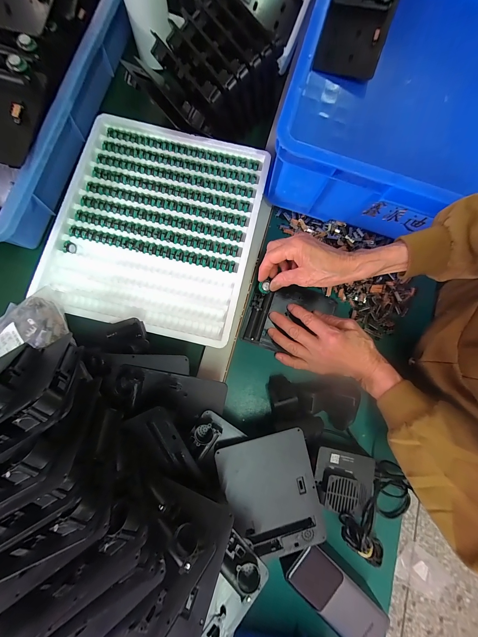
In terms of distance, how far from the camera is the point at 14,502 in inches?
6.88

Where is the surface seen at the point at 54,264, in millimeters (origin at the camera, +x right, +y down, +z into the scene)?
(-270, -79, 351)

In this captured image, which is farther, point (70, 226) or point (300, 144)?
point (70, 226)

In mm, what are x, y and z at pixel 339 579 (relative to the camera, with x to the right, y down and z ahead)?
(116, 302, 277)

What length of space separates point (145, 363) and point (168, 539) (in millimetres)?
171

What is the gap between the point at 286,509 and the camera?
0.289 m

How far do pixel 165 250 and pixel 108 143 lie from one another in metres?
0.207

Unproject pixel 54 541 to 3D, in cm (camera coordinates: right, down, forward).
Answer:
(-13.9, 16.8, 18.0)

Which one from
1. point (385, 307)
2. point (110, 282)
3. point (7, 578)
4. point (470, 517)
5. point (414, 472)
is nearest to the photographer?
point (7, 578)

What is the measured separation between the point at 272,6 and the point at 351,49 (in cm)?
16.3

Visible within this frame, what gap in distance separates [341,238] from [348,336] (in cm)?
16.5

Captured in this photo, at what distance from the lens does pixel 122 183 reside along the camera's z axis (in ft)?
1.227

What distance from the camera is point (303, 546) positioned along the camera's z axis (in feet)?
0.928

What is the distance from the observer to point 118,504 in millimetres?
192

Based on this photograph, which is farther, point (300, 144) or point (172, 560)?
point (300, 144)

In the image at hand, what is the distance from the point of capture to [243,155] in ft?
1.265

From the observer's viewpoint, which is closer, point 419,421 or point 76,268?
point 419,421

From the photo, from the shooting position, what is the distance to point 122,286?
0.347 meters

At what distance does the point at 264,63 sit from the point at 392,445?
0.548 metres

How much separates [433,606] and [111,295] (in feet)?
5.782

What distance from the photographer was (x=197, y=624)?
0.188m

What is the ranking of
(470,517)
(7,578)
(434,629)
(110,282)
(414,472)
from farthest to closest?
(434,629) → (110,282) → (414,472) → (470,517) → (7,578)

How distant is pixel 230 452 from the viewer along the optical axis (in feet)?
0.939
